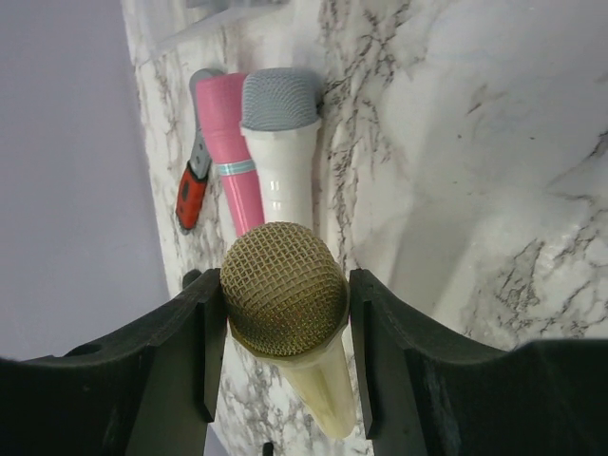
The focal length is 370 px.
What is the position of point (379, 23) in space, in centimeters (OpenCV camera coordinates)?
(3.6, -10.3, 18.4)

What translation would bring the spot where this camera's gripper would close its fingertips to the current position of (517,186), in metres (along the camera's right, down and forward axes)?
(0.097, -0.038, 0.011)

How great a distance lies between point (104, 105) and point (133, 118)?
41mm

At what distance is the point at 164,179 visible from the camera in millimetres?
518

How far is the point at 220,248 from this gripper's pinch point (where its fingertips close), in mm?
309

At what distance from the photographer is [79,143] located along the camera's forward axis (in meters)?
0.50

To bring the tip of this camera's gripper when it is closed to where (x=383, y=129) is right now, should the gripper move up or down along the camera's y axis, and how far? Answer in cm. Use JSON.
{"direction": "up", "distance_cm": 7.5}

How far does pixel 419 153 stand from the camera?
192 mm

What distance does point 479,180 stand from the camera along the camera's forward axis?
17.2 cm

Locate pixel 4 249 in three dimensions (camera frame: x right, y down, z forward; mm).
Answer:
(-413, 26, 504)

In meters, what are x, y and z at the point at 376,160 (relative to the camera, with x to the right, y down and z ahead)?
(0.040, -0.040, 0.215)

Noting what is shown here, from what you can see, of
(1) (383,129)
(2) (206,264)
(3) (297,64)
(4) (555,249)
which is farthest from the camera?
(2) (206,264)

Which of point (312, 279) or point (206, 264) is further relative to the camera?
point (206, 264)

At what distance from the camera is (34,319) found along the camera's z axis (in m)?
0.59

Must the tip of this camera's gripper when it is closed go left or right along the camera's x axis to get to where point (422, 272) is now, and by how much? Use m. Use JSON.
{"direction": "right", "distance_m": 0.074}

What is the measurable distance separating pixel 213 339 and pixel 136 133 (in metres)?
0.50

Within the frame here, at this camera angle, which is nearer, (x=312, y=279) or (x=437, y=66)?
(x=312, y=279)

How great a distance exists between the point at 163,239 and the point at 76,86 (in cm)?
26.2

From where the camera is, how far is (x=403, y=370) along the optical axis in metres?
0.07

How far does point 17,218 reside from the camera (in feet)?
1.62

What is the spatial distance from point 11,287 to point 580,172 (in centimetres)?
67.5

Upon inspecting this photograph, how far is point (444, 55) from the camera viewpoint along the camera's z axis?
0.542 ft

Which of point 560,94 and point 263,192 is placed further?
point 263,192

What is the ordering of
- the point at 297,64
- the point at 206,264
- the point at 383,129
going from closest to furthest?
1. the point at 383,129
2. the point at 297,64
3. the point at 206,264

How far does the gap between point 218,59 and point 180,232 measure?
0.30 meters

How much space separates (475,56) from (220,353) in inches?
6.18

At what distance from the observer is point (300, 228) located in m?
0.14
